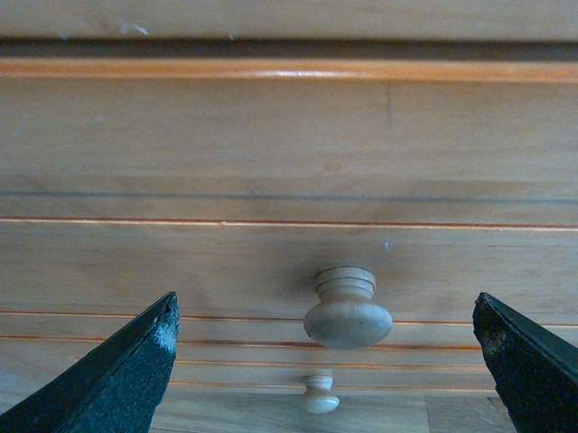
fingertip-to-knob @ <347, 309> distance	9 millimeters
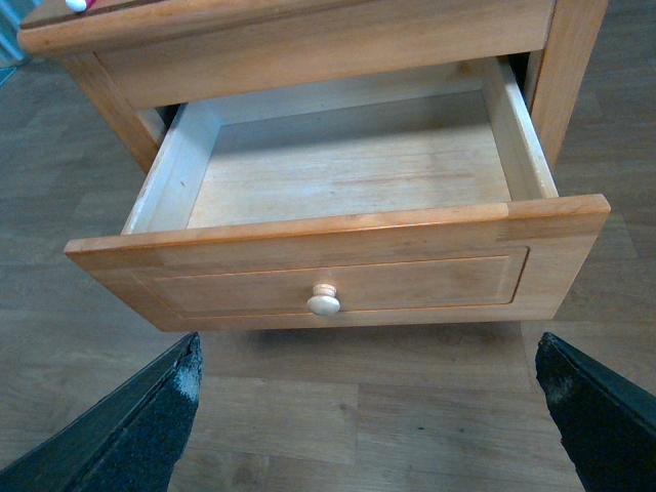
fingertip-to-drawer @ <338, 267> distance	186 millimeters
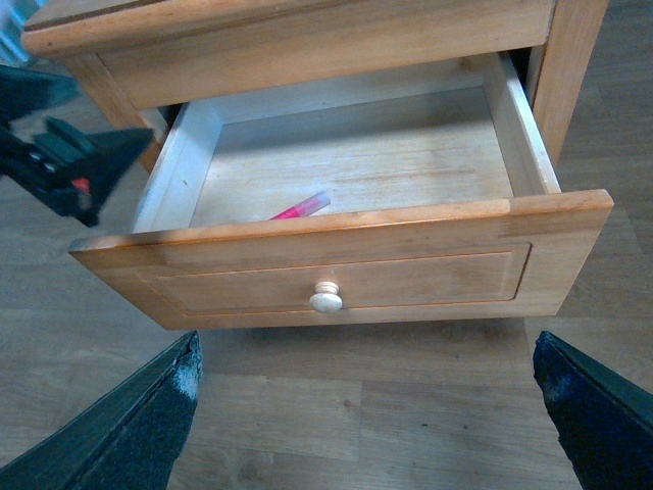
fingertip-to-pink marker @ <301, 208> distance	302 millimeters
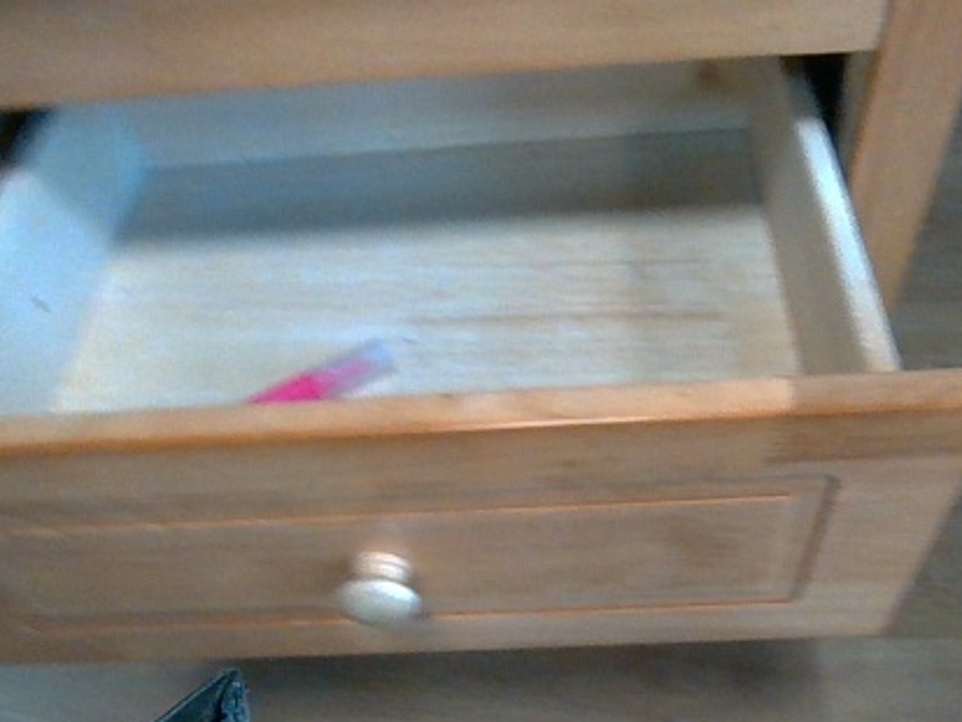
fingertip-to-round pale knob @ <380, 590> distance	204 millimeters
